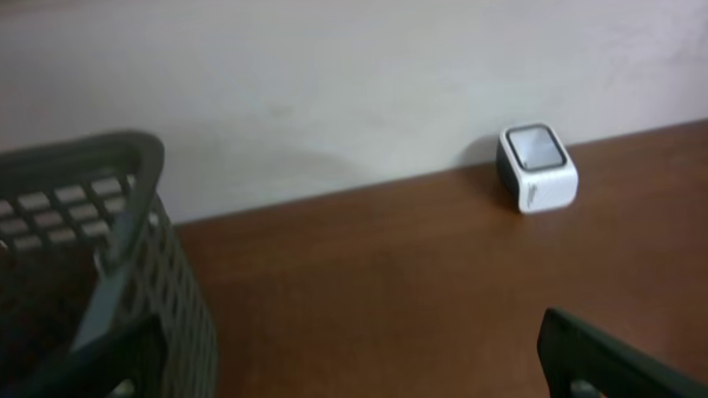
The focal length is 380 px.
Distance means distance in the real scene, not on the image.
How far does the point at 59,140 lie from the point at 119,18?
0.713ft

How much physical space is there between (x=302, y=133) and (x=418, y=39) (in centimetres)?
22.5

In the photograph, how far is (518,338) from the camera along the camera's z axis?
1.475ft

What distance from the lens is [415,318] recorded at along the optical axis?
48.6 cm

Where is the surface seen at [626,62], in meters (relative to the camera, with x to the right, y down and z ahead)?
(0.441, -0.221, 0.611)

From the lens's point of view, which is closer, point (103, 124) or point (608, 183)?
point (103, 124)

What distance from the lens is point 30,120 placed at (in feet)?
1.757

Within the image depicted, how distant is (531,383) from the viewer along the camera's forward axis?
41.0 cm

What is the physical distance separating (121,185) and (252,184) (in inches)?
12.04

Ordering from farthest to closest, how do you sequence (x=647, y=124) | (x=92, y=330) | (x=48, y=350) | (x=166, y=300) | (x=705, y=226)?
(x=647, y=124)
(x=705, y=226)
(x=48, y=350)
(x=166, y=300)
(x=92, y=330)

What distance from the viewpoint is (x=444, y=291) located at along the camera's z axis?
1.674 feet

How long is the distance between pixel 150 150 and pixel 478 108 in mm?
497

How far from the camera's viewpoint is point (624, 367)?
66 millimetres

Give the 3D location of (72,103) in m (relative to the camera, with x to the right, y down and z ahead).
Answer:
(-0.393, -0.134, 0.528)

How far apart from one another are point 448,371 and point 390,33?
439 mm

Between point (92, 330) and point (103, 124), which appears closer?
point (92, 330)

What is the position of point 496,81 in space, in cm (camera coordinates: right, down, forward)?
(22.5, -18.5, 59.9)

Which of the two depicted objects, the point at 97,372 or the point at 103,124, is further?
the point at 103,124

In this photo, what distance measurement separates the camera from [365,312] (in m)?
0.500

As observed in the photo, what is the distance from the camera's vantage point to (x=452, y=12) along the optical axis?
1.707ft

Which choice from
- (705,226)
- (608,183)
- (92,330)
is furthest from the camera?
(608,183)

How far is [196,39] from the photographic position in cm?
49.9

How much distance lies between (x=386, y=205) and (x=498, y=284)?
22.2 cm
